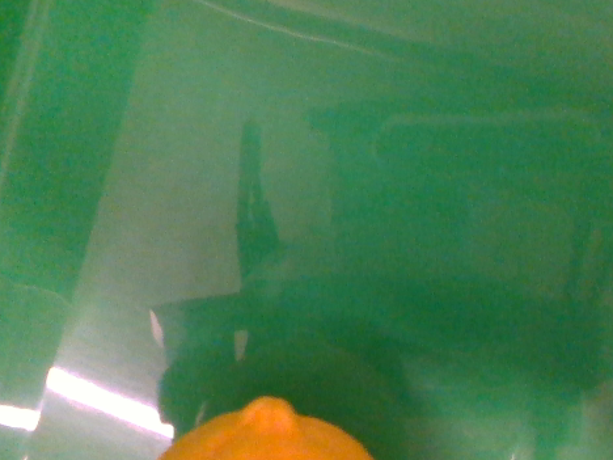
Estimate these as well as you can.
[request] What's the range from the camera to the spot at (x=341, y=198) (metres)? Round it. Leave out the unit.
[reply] 0.16
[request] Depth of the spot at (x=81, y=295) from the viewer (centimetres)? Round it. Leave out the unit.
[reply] 17
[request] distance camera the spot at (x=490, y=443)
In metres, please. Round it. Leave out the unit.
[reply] 0.17
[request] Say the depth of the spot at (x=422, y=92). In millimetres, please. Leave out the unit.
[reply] 160
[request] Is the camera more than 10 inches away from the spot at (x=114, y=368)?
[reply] Nope.
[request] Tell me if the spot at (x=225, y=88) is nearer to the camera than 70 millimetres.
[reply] Nope.
